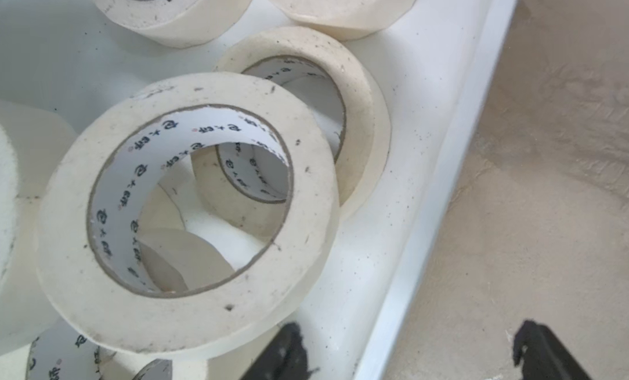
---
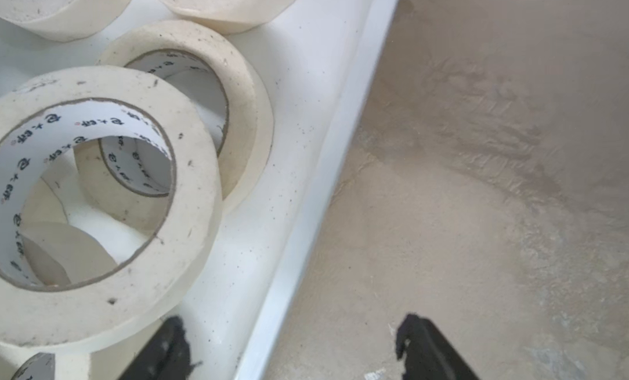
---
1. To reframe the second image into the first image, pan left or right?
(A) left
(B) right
A
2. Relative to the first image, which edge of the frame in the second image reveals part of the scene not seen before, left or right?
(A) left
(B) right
B
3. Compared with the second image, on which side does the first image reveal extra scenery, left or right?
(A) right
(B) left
B
